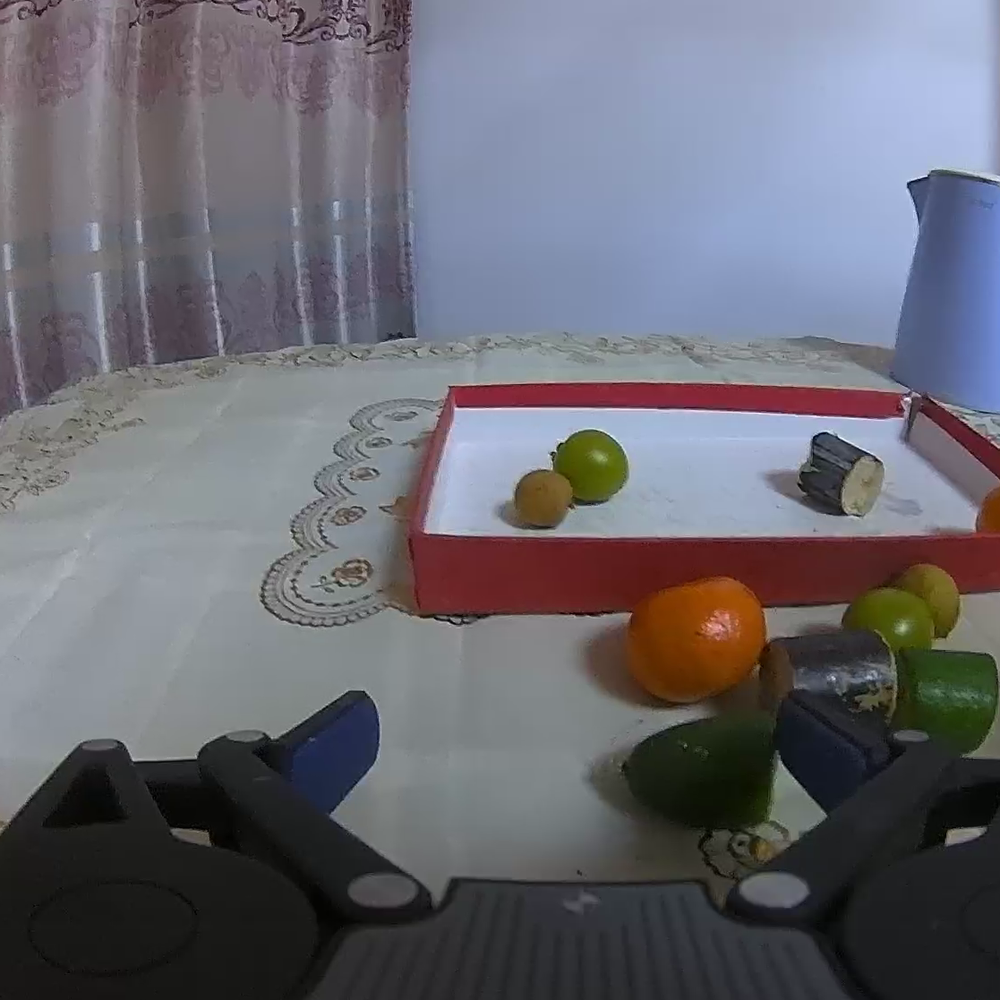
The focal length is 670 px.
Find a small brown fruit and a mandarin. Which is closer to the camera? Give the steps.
Small brown fruit: pixel (542, 499), depth ≈ 29.3 cm
Mandarin: pixel (696, 637), depth ≈ 19.1 cm
Compare the depths: 19.1 < 29.3
Closer to the camera: mandarin
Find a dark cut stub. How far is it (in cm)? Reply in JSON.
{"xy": [840, 669], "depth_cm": 17.9}
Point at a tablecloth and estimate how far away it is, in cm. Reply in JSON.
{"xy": [149, 552], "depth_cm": 27.6}
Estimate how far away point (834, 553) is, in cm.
24.4
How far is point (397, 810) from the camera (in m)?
0.17
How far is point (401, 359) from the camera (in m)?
0.59
